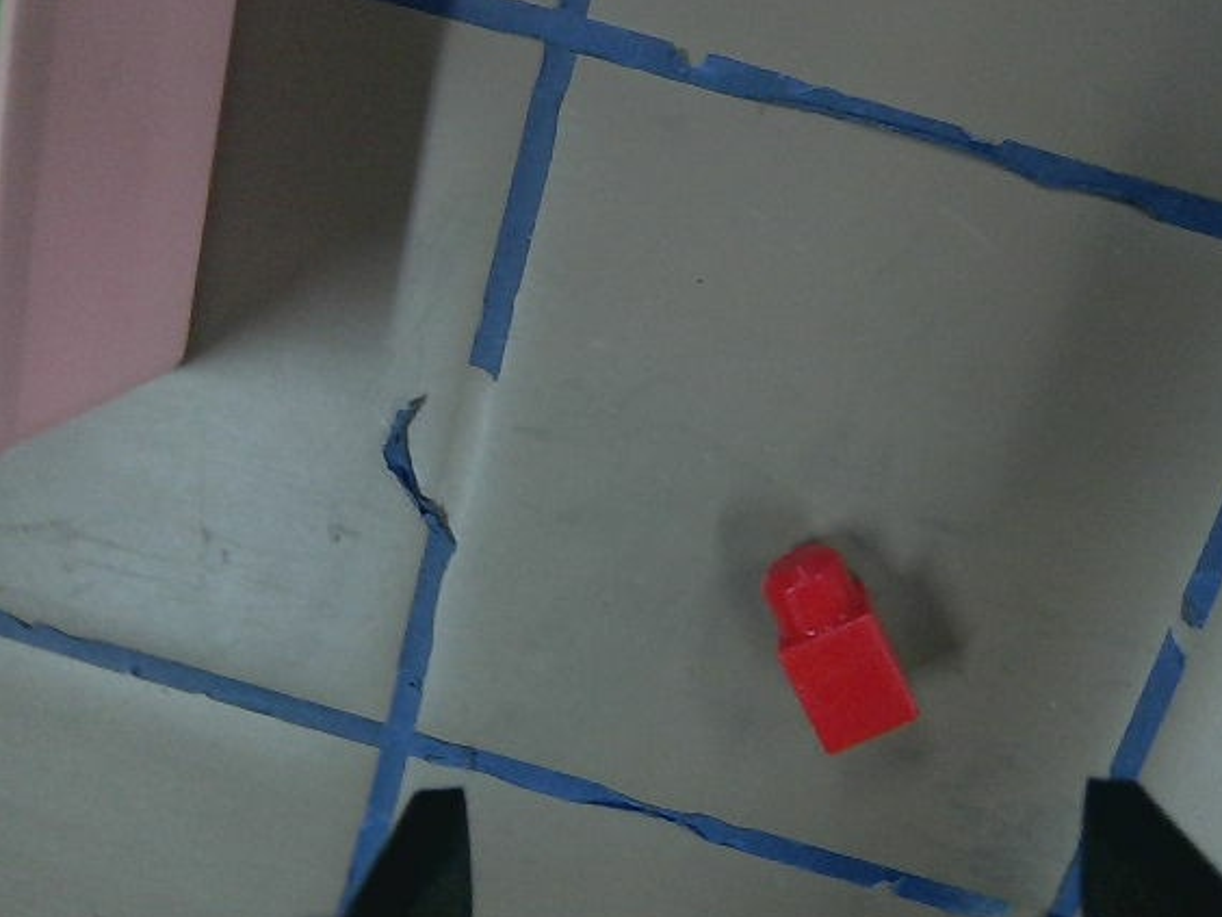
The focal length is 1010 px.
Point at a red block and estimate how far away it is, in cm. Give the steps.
Pixel: (843, 666)
Edges: (789, 553), (874, 736)
Size in pixels = √((874 - 789)² + (736 - 553)²) = 202 px
Actual size ≈ 6.0 cm
Distance from the camera = focal length × actual size / size in pixels = 1010 × 6.0 / 202 = 30.0 cm
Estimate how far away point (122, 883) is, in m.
0.369
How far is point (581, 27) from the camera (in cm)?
29.2
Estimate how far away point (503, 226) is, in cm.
30.7
